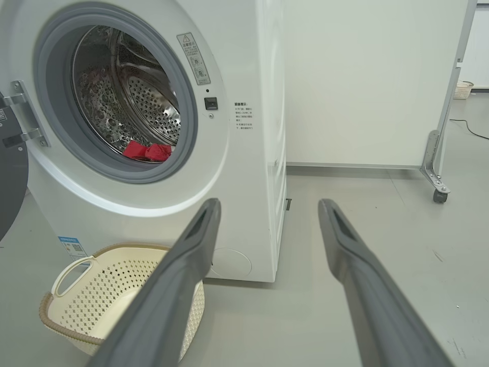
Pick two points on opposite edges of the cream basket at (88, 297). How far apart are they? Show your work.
Actual size ≈ 21.0 cm
Endpoints: (62, 335), (127, 243)
Apparent size = √((127 − 62)² + (335 − 243)²) = 113 px
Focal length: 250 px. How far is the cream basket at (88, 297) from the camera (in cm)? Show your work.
Distance from the camera = focal length × actual size ÷ apparent size = 250 × 21.0 ÷ 113 = 46.5 cm
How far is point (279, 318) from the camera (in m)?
0.532
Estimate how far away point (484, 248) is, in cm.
67.0
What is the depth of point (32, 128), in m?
0.471
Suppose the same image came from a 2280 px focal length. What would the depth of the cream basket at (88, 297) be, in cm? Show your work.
Distance from the camera = focal length × actual size ÷ apparent size = 2280 × 21.0 ÷ 113 = 423.7 cm
